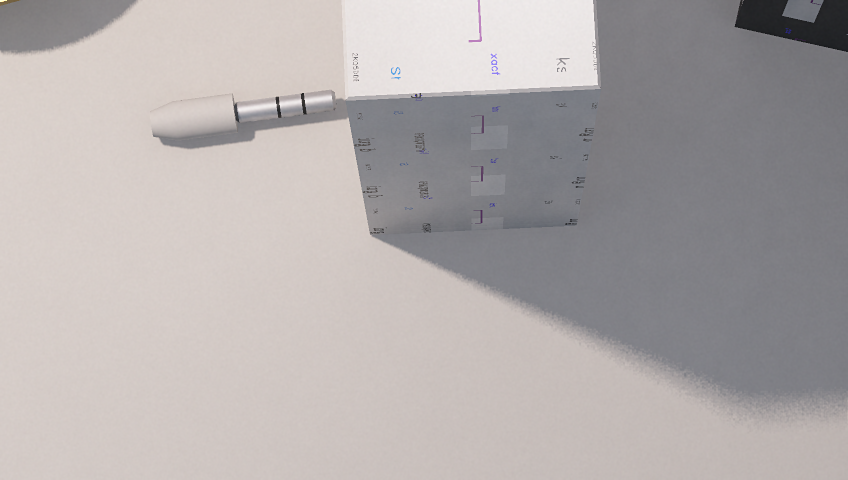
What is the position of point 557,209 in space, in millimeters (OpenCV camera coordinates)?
(38, -9, 820)

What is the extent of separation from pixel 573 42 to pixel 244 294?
0.633 feet

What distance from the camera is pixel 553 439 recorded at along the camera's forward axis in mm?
833

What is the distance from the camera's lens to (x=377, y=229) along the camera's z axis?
0.837 metres

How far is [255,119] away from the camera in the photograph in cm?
84.6

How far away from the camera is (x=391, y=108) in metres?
0.693

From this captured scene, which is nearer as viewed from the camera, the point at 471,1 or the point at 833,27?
the point at 471,1

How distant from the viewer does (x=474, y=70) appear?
2.241ft

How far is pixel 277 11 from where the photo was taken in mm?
860

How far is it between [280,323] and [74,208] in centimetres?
7.1

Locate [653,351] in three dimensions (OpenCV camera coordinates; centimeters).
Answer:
(6.7, 3.3, 83.8)

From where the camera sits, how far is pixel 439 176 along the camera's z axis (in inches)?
30.32

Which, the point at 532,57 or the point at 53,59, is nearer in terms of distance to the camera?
the point at 532,57

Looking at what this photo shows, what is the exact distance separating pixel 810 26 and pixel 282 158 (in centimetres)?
16.0

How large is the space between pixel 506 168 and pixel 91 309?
0.149 metres

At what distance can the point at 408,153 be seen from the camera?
29.19 inches

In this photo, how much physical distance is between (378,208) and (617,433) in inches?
3.87

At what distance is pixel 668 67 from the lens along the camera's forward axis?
2.803 ft

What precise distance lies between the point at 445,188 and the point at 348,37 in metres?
0.109

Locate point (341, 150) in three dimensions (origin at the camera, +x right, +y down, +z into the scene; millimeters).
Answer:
(-25, -27, 851)

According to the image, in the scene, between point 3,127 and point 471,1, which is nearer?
point 471,1
